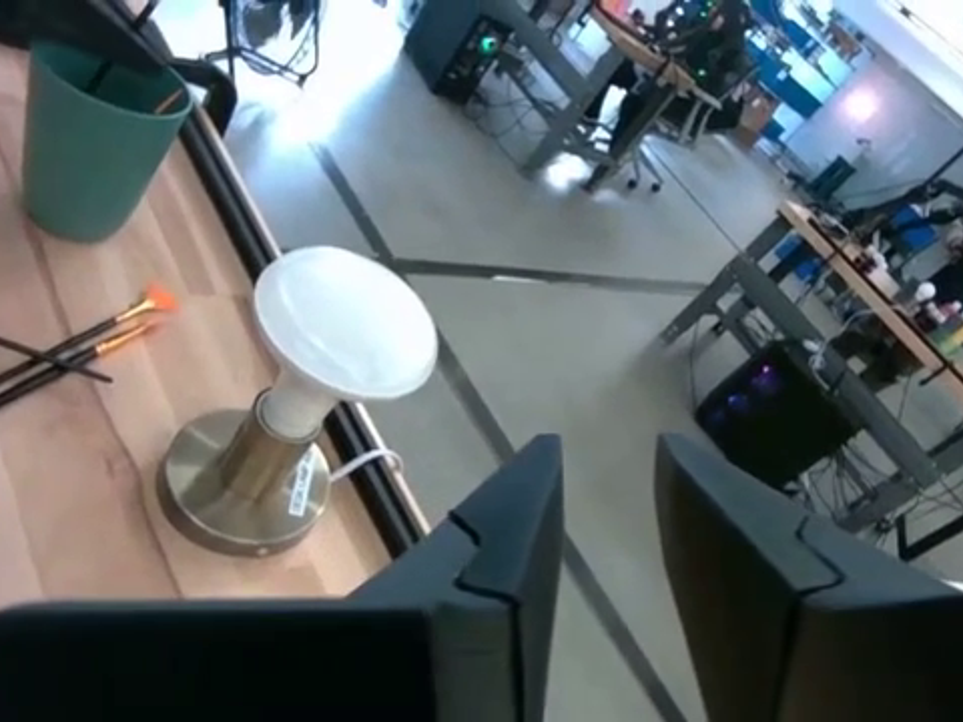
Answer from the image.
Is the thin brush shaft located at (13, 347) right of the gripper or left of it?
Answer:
left
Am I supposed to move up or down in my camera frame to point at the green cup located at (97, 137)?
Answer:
up
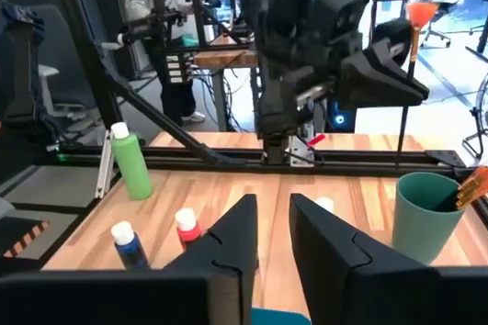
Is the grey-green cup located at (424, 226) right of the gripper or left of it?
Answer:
right
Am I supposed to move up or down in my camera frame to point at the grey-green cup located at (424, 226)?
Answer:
down
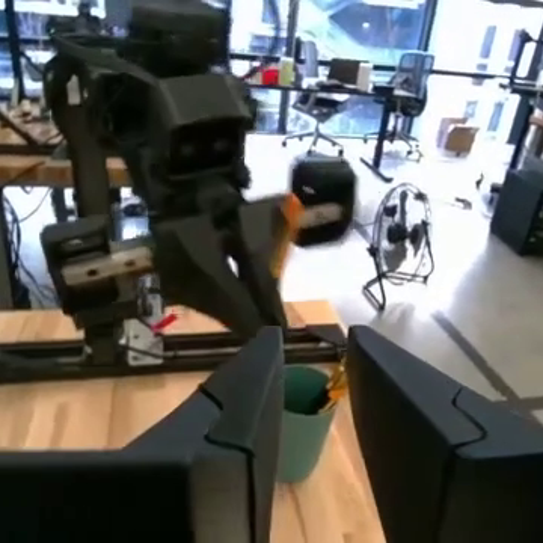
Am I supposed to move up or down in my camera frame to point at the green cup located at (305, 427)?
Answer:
down
